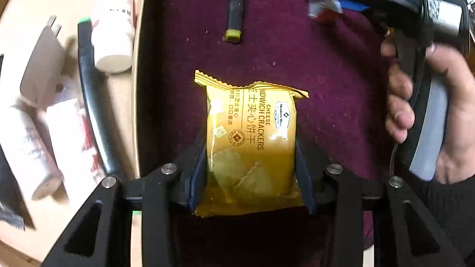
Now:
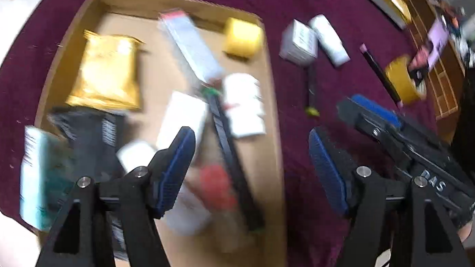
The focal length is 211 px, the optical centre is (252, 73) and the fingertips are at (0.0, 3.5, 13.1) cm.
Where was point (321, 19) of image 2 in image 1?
out of view
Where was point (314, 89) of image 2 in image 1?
[235, 5]
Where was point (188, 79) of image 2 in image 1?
[72, 16]
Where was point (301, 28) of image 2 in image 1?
out of view
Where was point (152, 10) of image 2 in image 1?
out of view
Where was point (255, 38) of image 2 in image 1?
out of view
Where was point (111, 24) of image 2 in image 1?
out of view
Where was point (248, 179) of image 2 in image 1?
[116, 126]
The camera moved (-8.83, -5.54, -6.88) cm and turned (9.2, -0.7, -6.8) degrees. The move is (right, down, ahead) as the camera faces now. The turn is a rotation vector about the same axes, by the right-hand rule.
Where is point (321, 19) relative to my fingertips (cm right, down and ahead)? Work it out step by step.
In image 1: out of view, so can't triangulate
Depth by eye ≈ 31.7 cm
Right of the camera ≈ 11.1 cm
Down from the camera ≈ -8.7 cm
Offset = (right, down, depth) - fingertips = (11.1, -8.7, 31.7) - (0.0, 3.5, 13.1) = (11.1, -12.2, 18.6) cm
If I closed now, would that point be between the fingertips? no
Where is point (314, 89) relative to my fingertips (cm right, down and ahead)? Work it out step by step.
In image 1: (235, 5)
Lens distortion: small
With the camera's turn undone = (235, 5) rotated by (-9.2, 0.7, 6.8) degrees = (244, 40)
Disparity in x = 244 - 314 = -70 px
Pixels from centre = 244 - 252 = -8 px
Depth = (focal length × move right - pixels from centre × move ahead) / disparity = (211 × (-8.83) - (-8) × (-6.88)) / (-70) = (-1863.13 - 55.04) / (-70) = -1918.17 / (-70) = 27.4 cm
Right of the camera ≈ 8.3 cm
Down from the camera ≈ 2.2 cm
Offset = (right, down, depth) - fingertips = (8.3, 2.2, 27.4) - (0.0, 3.5, 13.1) = (8.3, -1.3, 14.3) cm
If I closed now, would that point be between the fingertips? no
